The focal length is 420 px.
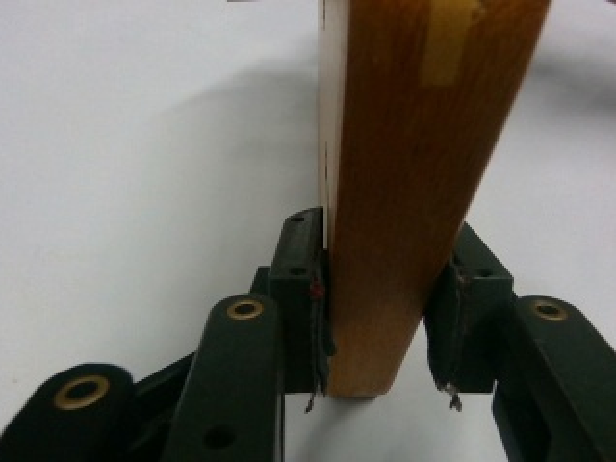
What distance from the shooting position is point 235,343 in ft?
0.210

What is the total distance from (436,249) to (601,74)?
28.7 centimetres

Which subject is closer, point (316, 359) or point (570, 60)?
point (316, 359)

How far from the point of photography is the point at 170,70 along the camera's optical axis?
0.247 m

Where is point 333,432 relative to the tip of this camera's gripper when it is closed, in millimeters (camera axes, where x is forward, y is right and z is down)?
(11, -9, 53)

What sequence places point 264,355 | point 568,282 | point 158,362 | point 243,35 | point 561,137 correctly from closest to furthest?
point 264,355, point 158,362, point 568,282, point 561,137, point 243,35

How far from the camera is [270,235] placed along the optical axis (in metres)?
0.171

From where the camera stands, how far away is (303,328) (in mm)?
76

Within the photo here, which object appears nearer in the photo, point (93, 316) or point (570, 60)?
point (93, 316)

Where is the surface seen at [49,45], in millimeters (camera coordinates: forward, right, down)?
(261, -157, -113)

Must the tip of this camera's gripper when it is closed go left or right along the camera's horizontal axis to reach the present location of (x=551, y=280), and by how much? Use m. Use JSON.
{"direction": "right", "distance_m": 0.080}

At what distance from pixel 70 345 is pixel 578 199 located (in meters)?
0.219

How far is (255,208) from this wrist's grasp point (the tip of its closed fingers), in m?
0.081

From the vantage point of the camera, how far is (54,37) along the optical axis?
10.49 inches

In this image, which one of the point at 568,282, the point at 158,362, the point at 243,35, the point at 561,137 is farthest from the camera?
the point at 243,35

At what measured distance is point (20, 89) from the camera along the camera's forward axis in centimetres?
23.0

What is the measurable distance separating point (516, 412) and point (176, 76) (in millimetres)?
240

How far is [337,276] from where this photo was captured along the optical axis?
7.8 centimetres

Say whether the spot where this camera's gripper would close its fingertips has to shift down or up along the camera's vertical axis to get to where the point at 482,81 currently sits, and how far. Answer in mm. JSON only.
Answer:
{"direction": "up", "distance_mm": 24}

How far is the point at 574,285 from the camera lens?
15.8 cm

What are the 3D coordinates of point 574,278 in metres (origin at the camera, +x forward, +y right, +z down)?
(0.161, 0.107, 0.019)

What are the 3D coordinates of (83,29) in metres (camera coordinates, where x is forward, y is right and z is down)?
(0.274, -0.143, -0.129)

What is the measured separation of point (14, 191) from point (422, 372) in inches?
7.11

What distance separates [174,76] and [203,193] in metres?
0.098

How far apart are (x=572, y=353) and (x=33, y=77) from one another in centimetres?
28.0

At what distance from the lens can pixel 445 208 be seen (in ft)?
0.212

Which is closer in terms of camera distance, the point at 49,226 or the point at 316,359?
the point at 316,359
